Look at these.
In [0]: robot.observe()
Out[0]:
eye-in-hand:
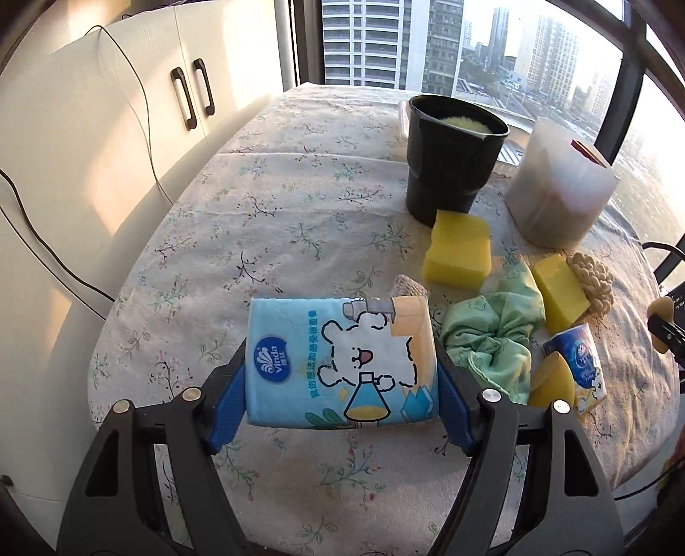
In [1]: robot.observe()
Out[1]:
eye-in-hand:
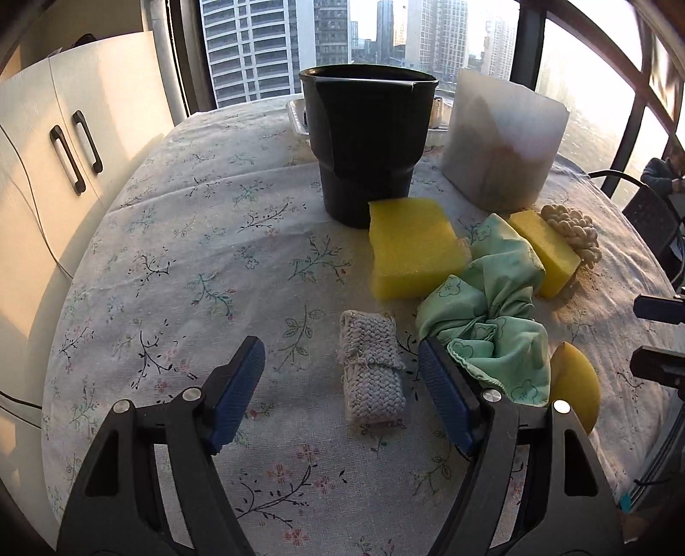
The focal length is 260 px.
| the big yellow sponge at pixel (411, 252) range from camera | 5.8 inches |
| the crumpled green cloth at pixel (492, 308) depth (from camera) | 4.5 inches |
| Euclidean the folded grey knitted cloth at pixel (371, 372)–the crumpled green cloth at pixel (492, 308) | 2.6 inches |
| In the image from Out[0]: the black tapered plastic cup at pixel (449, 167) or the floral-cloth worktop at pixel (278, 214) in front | The black tapered plastic cup |
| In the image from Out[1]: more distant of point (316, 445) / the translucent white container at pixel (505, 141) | The translucent white container at pixel (505, 141) |
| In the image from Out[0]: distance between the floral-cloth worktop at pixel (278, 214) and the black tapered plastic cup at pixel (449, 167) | 6.7 inches |
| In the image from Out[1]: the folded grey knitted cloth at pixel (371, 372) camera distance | 4.4 inches |
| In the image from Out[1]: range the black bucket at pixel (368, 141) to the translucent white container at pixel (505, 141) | 4.9 inches |
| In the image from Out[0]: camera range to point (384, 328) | 4.0 inches |
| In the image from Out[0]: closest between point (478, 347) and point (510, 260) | Point (478, 347) |
